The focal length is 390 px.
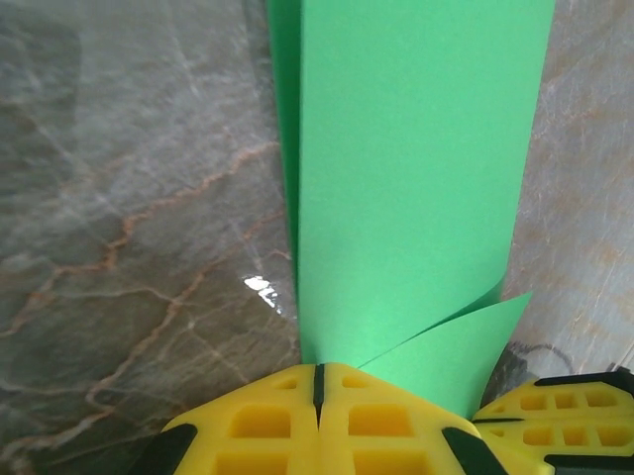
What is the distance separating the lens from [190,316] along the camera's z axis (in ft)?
0.225

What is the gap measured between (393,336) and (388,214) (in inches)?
1.50

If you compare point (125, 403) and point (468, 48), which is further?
point (468, 48)

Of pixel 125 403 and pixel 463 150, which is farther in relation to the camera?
pixel 463 150

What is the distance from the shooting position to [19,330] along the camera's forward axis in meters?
0.052

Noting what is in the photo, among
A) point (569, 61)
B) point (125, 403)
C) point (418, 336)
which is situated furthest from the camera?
point (569, 61)

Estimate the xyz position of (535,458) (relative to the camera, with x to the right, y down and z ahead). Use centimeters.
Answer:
(8.1, 8.0, 13.9)

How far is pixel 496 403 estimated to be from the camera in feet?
0.573

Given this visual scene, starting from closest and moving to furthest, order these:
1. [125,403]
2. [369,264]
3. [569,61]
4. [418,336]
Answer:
[125,403], [369,264], [418,336], [569,61]

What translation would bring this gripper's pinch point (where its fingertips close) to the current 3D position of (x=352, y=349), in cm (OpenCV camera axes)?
(0.9, -0.6, 0.7)

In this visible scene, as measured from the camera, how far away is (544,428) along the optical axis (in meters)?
0.152

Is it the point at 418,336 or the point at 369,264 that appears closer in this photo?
the point at 369,264

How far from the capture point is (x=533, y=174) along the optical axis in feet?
0.493

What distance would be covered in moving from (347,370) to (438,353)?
0.193ft

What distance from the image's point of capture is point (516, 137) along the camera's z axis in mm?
129

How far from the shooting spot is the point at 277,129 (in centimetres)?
7.1

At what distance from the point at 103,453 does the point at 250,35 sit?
7.4cm

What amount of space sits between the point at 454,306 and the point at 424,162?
56mm

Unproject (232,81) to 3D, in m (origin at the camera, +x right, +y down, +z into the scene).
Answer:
(-0.013, -0.025, 0.063)

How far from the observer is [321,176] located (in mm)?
78

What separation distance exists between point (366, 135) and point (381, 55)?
1.6cm

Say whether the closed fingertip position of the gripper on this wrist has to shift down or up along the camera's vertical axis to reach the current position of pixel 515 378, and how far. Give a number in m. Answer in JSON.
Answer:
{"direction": "down", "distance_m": 0.038}

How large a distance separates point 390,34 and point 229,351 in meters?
0.071

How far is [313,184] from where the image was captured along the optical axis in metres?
0.077

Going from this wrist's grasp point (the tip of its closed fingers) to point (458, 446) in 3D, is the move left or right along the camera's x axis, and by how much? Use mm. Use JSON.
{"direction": "right", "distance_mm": 20}

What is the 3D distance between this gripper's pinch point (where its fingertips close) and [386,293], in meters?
0.029

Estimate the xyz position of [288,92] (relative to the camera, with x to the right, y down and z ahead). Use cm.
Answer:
(-0.4, -2.6, 7.0)
